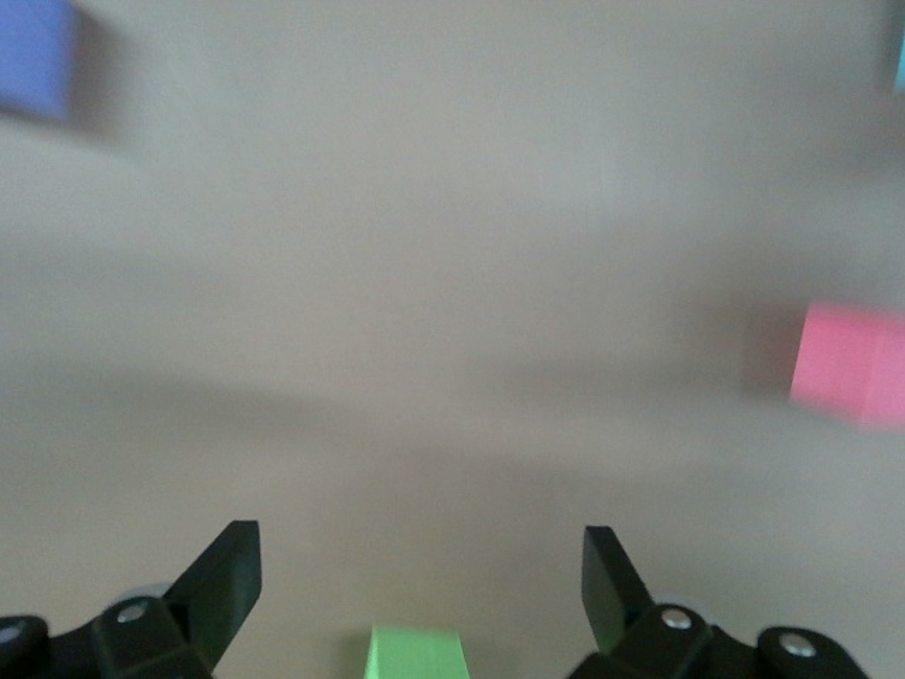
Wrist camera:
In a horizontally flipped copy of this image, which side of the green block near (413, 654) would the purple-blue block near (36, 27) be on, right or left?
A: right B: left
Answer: A: right
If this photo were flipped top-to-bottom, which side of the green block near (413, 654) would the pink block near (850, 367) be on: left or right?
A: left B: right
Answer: B: right
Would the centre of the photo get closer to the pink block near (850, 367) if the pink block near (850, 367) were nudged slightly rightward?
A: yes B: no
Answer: B: no
